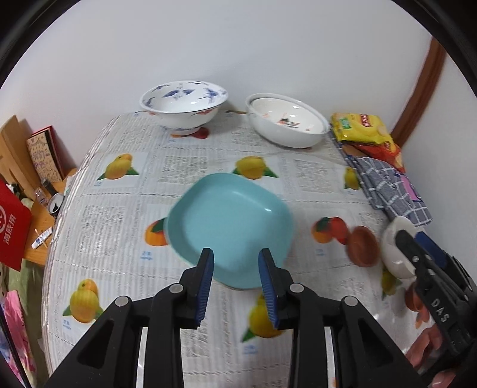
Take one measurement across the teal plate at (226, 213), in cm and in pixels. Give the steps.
Real size ≈ 14.4 cm
Edges: (182, 197), (283, 261)
Size in the image = sqrt((283 - 182)^2 + (261 - 197)^2) = 120 px
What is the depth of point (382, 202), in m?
0.298
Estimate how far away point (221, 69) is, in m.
0.355
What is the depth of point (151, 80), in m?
0.346
